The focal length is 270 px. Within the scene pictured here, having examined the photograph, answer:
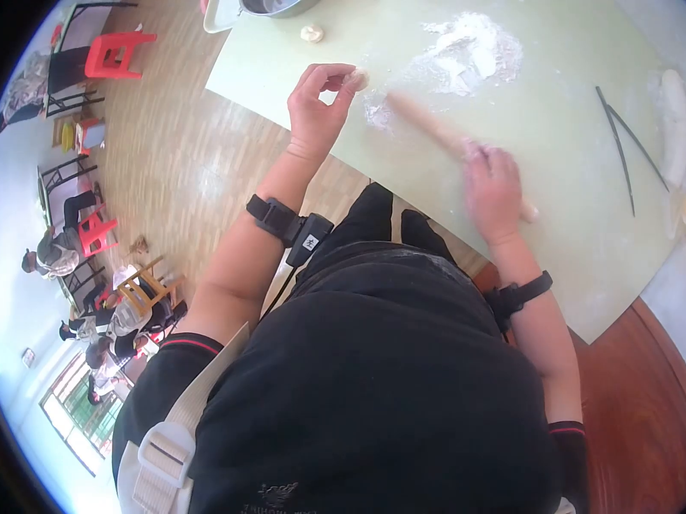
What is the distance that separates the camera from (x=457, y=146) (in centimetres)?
32.2

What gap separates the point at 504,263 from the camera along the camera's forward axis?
298mm

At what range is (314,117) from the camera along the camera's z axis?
0.834 ft

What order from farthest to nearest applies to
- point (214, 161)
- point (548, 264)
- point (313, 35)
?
1. point (214, 161)
2. point (548, 264)
3. point (313, 35)

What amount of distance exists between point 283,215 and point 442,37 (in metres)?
0.32

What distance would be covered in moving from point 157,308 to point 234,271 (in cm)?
162.2

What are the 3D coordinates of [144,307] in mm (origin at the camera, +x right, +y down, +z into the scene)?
(-1326, 335, 1352)

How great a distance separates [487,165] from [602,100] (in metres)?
0.28

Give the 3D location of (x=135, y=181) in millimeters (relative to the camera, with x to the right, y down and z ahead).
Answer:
(-1561, -536, 1437)

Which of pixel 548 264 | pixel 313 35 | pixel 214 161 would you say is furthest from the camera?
pixel 214 161

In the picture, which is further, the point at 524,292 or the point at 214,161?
the point at 214,161

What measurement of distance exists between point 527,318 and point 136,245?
7.452 ft

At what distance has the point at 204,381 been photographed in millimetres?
158

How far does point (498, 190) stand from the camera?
27.9 centimetres

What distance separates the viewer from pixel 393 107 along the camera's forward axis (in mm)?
321

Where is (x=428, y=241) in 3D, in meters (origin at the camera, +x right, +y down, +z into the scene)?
(0.310, -0.057, 0.925)

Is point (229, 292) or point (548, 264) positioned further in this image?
point (548, 264)

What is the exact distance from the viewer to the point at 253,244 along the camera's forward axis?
11.25 inches

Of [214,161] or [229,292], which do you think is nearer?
[229,292]

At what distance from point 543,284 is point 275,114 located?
0.47 meters

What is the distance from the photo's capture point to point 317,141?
272 mm

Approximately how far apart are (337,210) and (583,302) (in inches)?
40.57

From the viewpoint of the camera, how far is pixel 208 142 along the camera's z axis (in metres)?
1.18
